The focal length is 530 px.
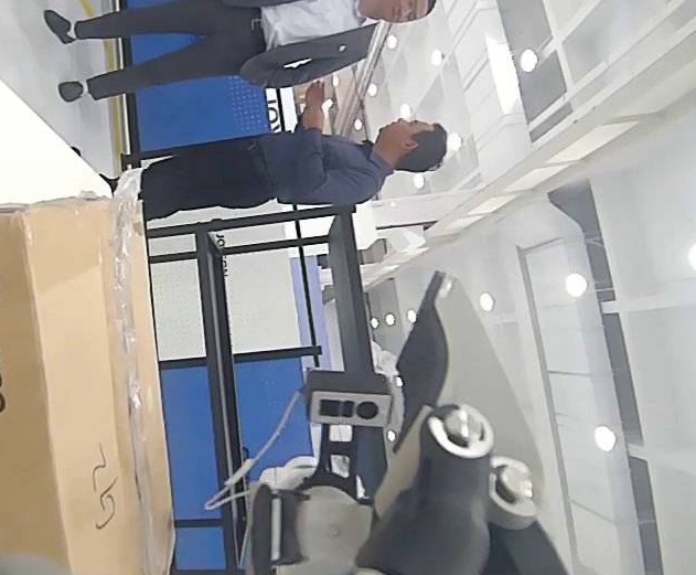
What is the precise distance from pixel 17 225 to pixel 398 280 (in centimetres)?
714.9

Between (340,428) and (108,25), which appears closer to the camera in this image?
(340,428)

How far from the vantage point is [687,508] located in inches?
223.91

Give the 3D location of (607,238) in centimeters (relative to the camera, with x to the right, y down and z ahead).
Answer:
(239.6, -47.6, 589.9)

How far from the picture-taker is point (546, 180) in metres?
6.149

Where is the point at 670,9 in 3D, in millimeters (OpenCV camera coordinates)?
(2439, -2133, 4667)

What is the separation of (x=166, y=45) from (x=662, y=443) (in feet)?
18.184

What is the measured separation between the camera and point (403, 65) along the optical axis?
6175 mm

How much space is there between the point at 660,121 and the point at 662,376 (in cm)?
228.0

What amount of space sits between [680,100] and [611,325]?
6.989 ft

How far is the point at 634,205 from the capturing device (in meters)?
5.754

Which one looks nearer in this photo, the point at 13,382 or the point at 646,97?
the point at 13,382

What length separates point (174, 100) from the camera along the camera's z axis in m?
3.425

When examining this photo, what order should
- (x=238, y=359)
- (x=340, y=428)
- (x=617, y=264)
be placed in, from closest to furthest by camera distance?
(x=340, y=428) → (x=238, y=359) → (x=617, y=264)

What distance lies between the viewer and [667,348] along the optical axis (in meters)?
5.706

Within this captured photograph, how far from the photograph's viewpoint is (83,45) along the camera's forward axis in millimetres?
2709

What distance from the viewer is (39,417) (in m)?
0.191

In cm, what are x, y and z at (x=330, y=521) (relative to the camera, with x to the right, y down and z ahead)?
(-1.2, 16.7, 39.8)

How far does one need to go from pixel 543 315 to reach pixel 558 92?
7.584ft

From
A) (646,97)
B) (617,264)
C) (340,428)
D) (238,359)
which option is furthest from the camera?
(617,264)

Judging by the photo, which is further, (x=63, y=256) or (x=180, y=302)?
(x=180, y=302)

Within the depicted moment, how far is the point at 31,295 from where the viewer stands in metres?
0.181

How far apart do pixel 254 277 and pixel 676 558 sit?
15.975 feet
